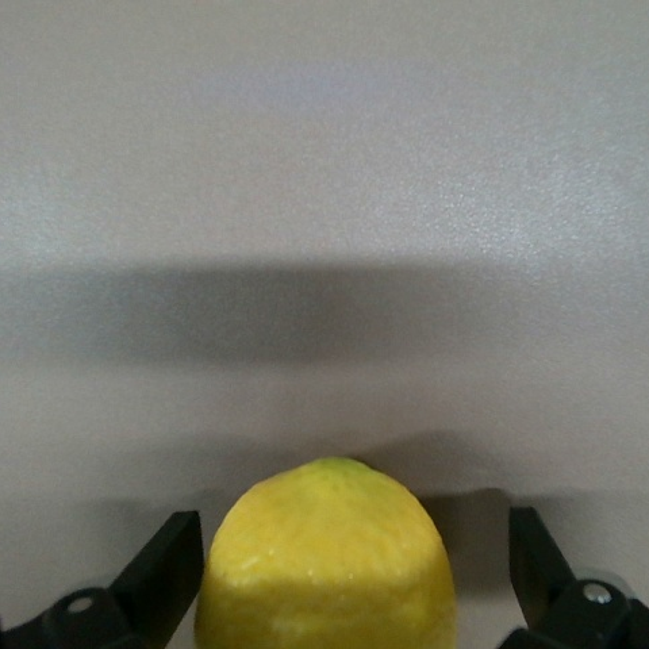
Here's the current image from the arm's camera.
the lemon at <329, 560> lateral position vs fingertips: left by 3mm
